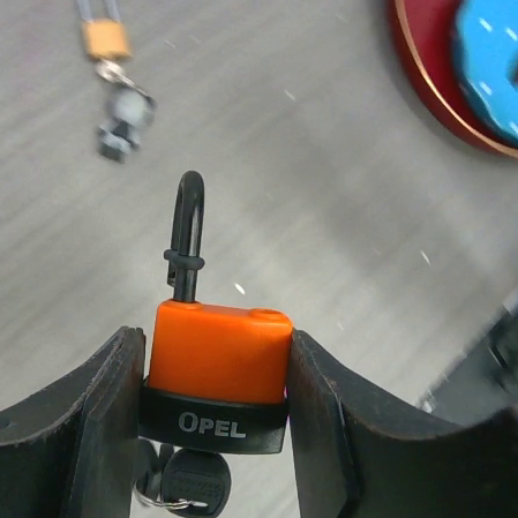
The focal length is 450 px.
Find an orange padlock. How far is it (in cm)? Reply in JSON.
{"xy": [215, 387], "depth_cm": 13.1}
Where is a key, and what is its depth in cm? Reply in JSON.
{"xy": [196, 478], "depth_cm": 13.2}
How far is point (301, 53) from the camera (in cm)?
39.4
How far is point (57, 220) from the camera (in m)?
0.329
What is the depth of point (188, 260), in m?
0.138
